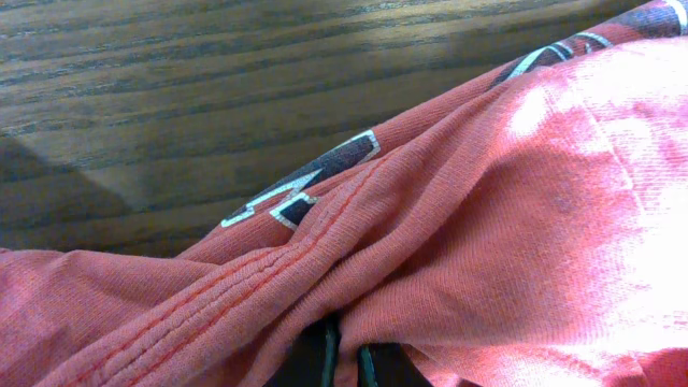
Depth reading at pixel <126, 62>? 9 centimetres, roughly.
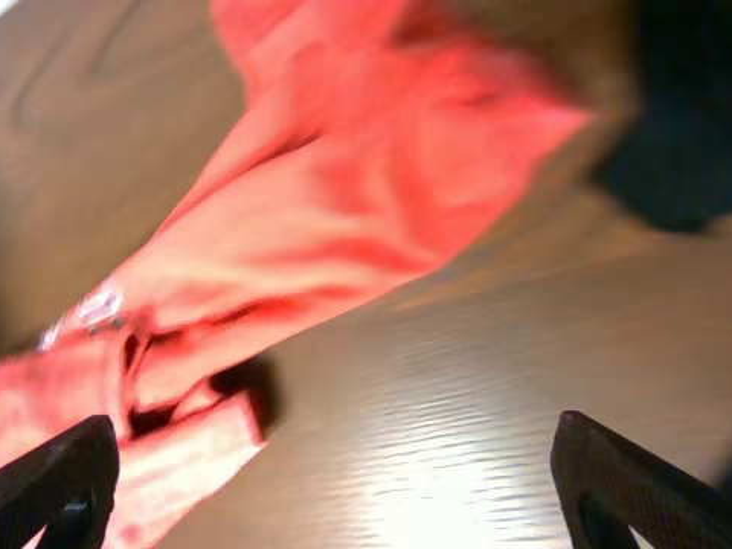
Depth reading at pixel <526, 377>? 27 centimetres, roughly.
